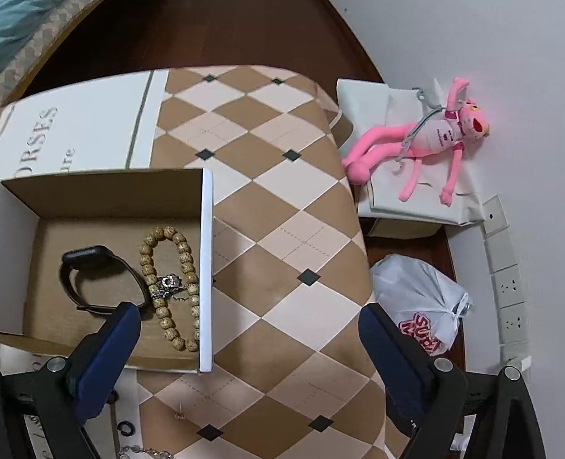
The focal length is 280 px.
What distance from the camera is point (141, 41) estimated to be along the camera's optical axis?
0.966 meters

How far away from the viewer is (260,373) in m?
0.187

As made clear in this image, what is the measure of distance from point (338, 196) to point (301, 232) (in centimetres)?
5.4

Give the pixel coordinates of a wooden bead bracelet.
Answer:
[172, 281]

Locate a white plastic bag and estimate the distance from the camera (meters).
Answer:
(422, 304), 0.551 meters

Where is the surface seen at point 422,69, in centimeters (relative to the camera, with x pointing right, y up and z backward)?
(48.0, 51.7, -72.8)

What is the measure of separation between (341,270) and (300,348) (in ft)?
0.237

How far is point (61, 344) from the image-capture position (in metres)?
0.157

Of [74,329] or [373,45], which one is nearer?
[74,329]

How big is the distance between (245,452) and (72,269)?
194 mm

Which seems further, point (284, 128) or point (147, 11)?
point (147, 11)

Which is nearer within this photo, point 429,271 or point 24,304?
point 24,304

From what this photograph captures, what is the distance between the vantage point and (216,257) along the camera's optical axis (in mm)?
216

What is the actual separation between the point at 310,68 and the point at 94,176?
1.144m

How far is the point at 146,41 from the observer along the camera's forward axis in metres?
0.969

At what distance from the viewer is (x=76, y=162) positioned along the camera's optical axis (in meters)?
0.221

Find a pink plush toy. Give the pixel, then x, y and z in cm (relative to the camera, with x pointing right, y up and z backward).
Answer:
[427, 141], at (37.0, 21.7, -61.2)

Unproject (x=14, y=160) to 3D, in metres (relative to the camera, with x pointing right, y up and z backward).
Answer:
(-0.307, 0.081, -0.204)

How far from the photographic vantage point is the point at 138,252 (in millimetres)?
201

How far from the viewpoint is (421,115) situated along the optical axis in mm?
701

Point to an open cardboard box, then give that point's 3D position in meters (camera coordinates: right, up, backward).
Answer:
[206,263], at (-0.039, -0.018, -0.141)

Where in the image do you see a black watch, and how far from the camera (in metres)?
[97, 277], 0.186 metres
